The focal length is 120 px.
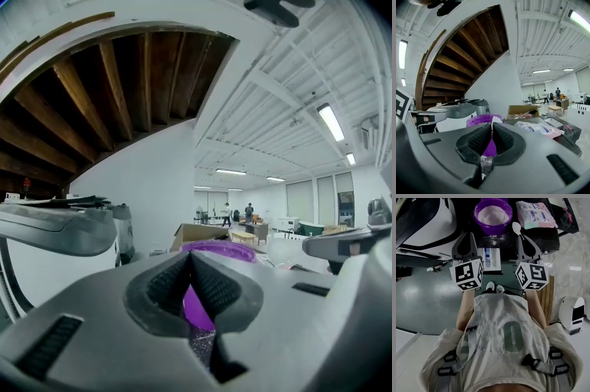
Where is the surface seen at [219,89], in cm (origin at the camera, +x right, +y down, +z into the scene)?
(27.7, -116.6, 99.8)

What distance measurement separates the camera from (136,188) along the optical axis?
1329mm

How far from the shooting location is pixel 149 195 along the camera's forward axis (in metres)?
1.393

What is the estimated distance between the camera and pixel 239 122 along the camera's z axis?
182.3 centimetres

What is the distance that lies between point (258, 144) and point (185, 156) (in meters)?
1.997

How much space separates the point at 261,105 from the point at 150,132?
65.86 inches

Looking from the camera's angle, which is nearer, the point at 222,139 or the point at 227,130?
the point at 227,130

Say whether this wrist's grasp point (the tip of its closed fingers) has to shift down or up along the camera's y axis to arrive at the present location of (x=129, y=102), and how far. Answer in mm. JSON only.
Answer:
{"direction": "up", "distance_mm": 968}

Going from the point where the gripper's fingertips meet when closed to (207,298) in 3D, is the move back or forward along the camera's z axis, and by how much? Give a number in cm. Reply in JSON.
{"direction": "back", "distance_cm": 3.7}

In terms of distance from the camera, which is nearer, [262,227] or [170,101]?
[170,101]

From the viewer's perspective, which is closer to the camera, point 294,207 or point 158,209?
point 158,209

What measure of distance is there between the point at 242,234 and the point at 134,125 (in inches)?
156.41

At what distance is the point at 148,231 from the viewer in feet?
4.476

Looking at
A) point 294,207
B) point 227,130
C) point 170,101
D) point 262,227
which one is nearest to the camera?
point 170,101

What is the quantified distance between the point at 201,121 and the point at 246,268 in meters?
1.877

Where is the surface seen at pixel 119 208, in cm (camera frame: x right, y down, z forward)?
(-66.1, 11.3, 88.3)

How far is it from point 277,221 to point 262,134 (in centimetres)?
398.7

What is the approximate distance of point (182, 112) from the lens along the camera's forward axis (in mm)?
1386

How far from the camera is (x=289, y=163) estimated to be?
3.212 meters

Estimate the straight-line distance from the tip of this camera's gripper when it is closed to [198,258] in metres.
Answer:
0.017

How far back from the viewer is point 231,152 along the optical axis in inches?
109.73

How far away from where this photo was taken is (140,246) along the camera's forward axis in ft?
4.292

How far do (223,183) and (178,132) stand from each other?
3567 mm

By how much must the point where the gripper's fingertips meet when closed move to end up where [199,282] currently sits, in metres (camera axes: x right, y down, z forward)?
(0.005, 0.024, -0.024)

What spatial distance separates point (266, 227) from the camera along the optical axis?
3.751 meters

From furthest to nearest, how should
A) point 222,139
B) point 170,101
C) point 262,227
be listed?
point 262,227, point 222,139, point 170,101

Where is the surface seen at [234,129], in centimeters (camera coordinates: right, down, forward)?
(77.8, -130.3, 205.6)
